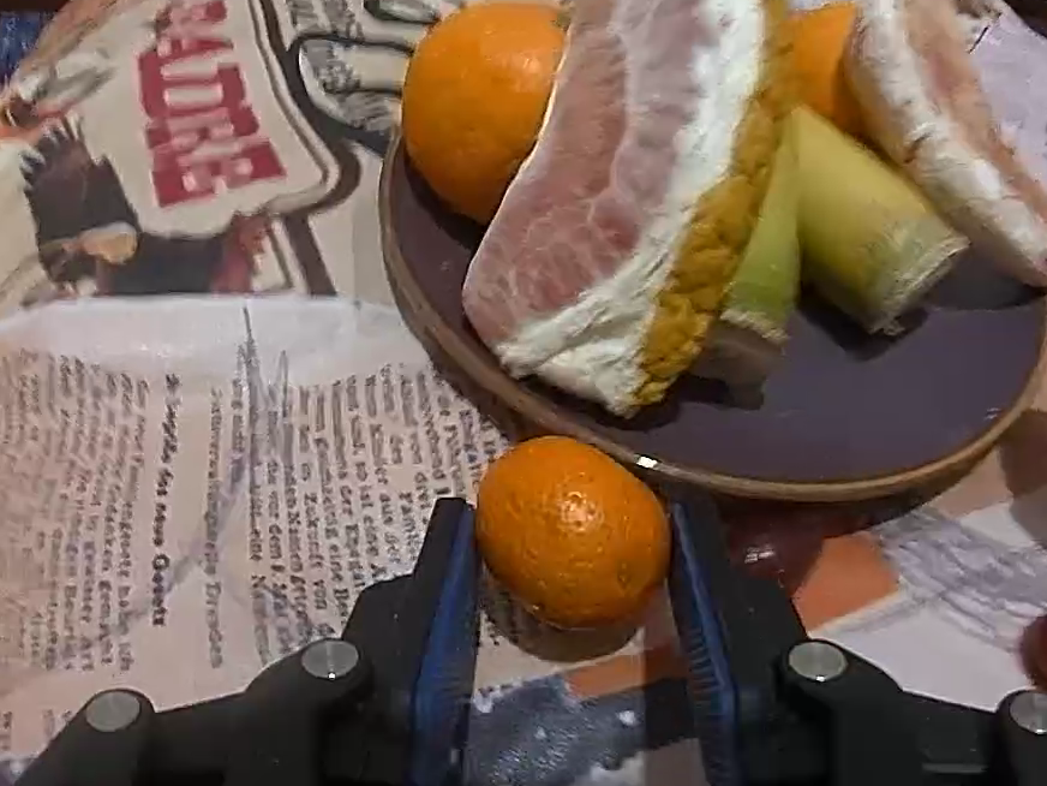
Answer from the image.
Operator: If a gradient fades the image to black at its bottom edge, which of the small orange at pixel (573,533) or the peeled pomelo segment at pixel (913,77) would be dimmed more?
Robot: The small orange.
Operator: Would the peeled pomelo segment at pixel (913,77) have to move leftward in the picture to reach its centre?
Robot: Yes.
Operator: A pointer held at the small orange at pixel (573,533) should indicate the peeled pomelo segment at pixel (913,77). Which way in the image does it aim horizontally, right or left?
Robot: Right.
